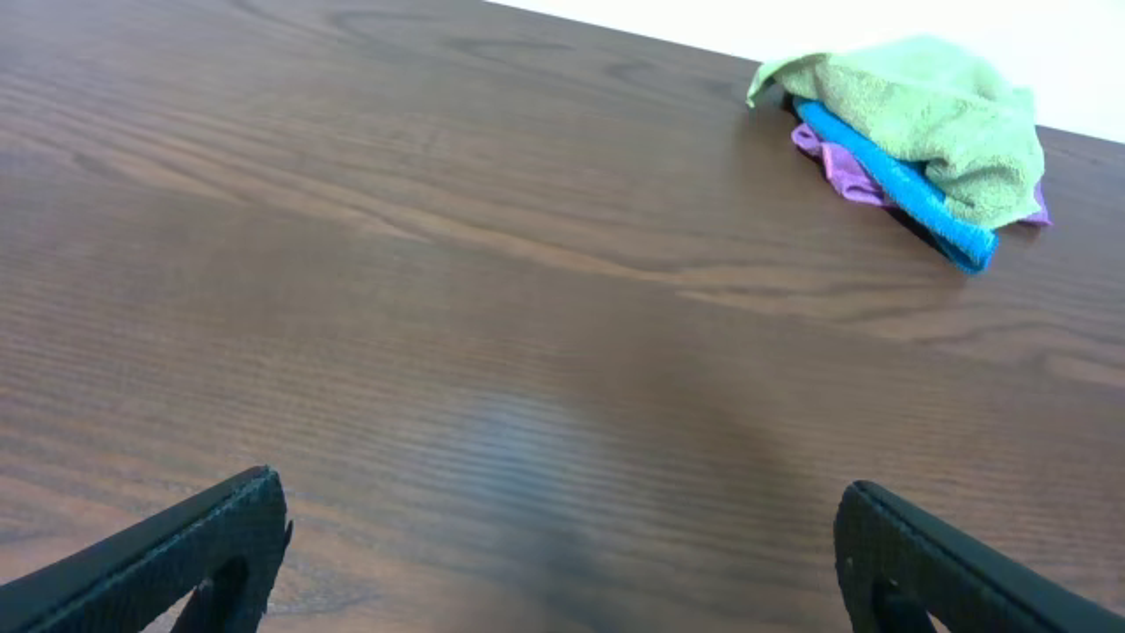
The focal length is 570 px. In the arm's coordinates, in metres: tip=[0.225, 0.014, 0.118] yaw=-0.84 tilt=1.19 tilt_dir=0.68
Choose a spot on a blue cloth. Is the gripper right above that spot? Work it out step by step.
Blue cloth: at (888, 183)
Spot straight below the gripper: below the image
Gap right in the image: about 0.243 m
Gap up in the image: about 0.298 m
Image right, in the arm's axes = (cos(yaw), sin(yaw)) = (cos(-0.84), sin(-0.84)) = (0.667, -0.745)
Image up, in the arm's axes = (-sin(yaw), cos(yaw)) = (0.745, 0.667)
Move = gap right * image right + gap up * image up = 0.243 * (0.667, -0.745) + 0.298 * (0.745, 0.667) = (0.384, 0.018) m
New position = tip + move = (0.225, 0.014) + (0.384, 0.018) = (0.609, 0.032) m
Length of the move = sqrt(0.384^2 + 0.018^2) = 0.384 m
Lined up (within 0.02 m)? 0.384 >= 0.02, so no
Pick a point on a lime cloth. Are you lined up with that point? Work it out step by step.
Lime cloth: at (914, 106)
Spot straight below the gripper: below the image
Gap right in the image: about 0.254 m
Gap up in the image: about 0.335 m
Image right, in the arm's axes = (cos(yaw), sin(yaw)) = (cos(-0.84), sin(-0.84)) = (0.667, -0.745)
Image up, in the arm's axes = (-sin(yaw), cos(yaw)) = (0.745, 0.667)
Move = gap right * image right + gap up * image up = 0.254 * (0.667, -0.745) + 0.335 * (0.745, 0.667) = (0.419, 0.034) m
New position = tip + move = (0.225, 0.014) + (0.419, 0.034) = (0.644, 0.048) m
Length of the move = sqrt(0.419^2 + 0.034^2) = 0.420 m
Lined up (within 0.02 m)? 0.420 >= 0.02, so no
